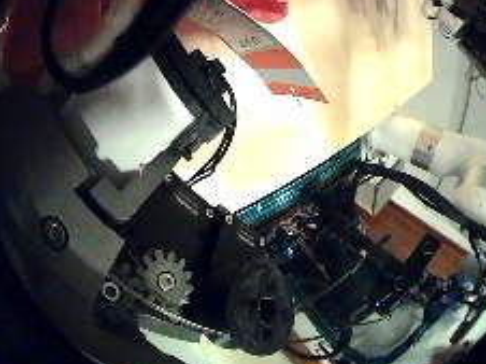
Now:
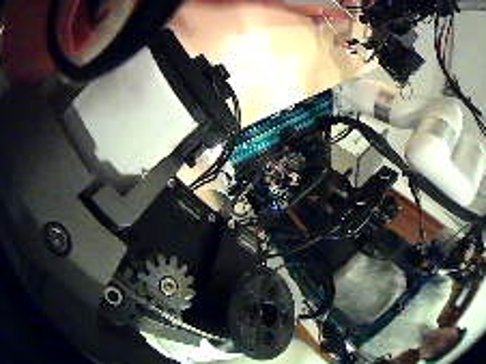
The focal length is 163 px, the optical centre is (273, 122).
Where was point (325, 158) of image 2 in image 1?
[349, 201]
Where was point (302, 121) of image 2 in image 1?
[327, 170]
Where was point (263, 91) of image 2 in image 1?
[285, 153]
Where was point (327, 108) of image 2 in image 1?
[356, 151]
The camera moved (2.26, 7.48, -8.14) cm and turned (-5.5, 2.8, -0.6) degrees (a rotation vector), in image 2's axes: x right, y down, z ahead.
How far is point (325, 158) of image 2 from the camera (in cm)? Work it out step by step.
In image 1: (349, 201)
Lens distortion: too large to triangulate
Depth by eye ≈ 56.4 cm
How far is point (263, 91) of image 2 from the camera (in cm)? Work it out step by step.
In image 1: (285, 153)
Lens distortion: small
With the camera's turn undone = (285, 153) rotated by (5.5, -2.8, 0.6) degrees = (277, 137)
Parallax in y = 137 - 91 = 46 px
Pixels from centre = 137 - 122 = 15 px
Depth = (focal length · move down - pixels from centre · move ahead) / parallax = (163 · 7.48 - 15 · (-8.14)) / 46 = (1219.24 - (-122.1)) / 46 = 1341.34 / 46 = 29.2 cm
